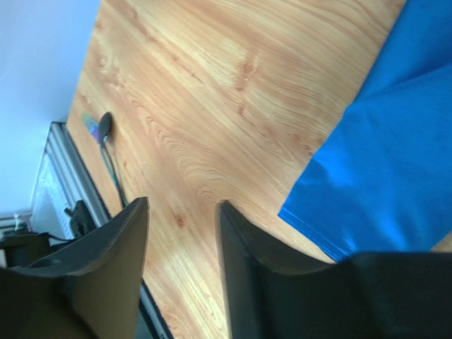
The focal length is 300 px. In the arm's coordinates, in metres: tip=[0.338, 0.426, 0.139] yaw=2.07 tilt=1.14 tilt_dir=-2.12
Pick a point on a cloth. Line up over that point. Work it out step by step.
Cloth: pixel (391, 185)
Spot straight below the gripper: (290, 193)
Error right in the image ~ 0.063 m
Error up in the image ~ 0.007 m
Image right, in the arm's axes = (cos(yaw), sin(yaw)) = (cos(2.07), sin(2.07)) = (-0.479, 0.878)
Image up, in the arm's axes = (-sin(yaw), cos(yaw)) = (-0.878, -0.479)
Move = error right * image right + error up * image up = 0.063 * (-0.479, 0.878) + 0.007 * (-0.878, -0.479) = (-0.036, 0.052) m
New position = tip + move = (0.338, 0.426) + (-0.036, 0.052) = (0.302, 0.478) m
Length of the move = sqrt((-0.036)**2 + 0.052**2) = 0.063 m
Already lined up (within 0.02 m)? 0.063 >= 0.02, so no
